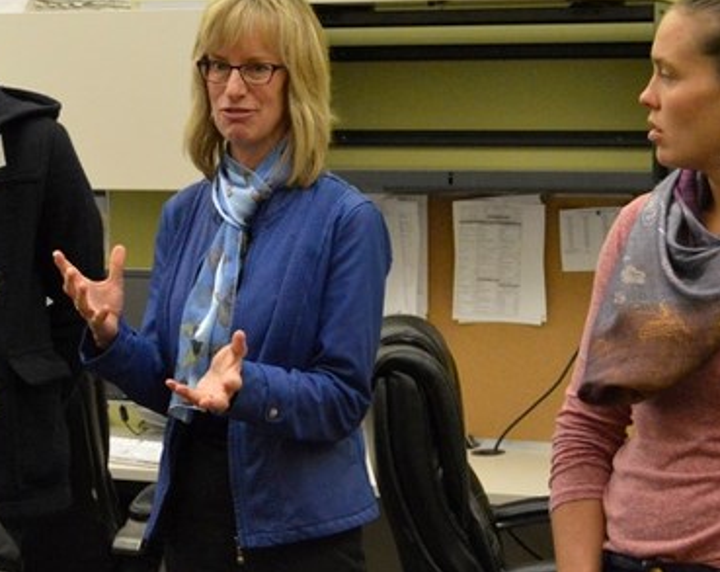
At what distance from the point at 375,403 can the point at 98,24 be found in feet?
4.61

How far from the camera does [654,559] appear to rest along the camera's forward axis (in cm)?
190

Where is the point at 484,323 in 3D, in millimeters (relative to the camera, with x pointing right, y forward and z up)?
(268, 3968, -80)

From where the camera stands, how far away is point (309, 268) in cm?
239

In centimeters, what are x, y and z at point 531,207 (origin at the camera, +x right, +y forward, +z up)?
(36, 392, 17)

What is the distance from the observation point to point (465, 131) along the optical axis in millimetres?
3931

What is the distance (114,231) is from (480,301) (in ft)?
2.94

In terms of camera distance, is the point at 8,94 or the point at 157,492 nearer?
the point at 157,492

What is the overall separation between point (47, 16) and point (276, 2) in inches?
57.1

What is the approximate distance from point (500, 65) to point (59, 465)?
5.09ft

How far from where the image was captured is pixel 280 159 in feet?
8.08

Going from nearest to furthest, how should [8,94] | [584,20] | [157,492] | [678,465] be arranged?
[678,465] < [157,492] < [8,94] < [584,20]

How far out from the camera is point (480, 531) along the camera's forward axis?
2.82 m

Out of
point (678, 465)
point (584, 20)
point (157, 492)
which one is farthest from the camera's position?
point (584, 20)

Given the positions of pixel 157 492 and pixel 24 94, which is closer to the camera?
pixel 157 492

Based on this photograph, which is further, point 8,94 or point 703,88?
point 8,94

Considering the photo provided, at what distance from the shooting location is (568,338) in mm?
3913

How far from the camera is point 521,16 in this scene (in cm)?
362

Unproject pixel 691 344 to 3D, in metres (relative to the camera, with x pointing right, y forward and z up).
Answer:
(0.33, 1.85, -0.06)

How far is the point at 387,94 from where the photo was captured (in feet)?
13.1

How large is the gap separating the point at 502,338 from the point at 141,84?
944mm

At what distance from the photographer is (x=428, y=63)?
3953 millimetres

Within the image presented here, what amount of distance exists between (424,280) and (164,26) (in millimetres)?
790
